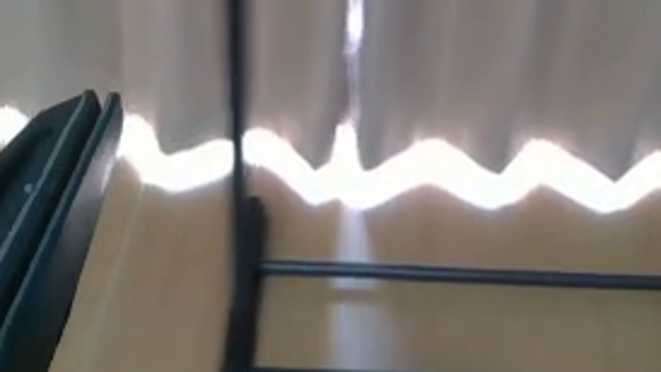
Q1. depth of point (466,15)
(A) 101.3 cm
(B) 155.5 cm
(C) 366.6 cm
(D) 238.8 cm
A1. A

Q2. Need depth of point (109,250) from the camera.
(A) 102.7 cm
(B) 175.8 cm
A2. A

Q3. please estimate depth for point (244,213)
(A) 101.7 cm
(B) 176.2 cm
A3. A

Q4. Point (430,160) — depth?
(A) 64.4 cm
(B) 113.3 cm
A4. B

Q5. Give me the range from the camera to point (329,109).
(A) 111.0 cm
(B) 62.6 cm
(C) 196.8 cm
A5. A

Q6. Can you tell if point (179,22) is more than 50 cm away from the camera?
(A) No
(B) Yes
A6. B

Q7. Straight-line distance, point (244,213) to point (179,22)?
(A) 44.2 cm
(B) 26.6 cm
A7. B

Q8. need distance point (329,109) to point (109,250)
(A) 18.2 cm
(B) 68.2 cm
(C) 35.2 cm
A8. C

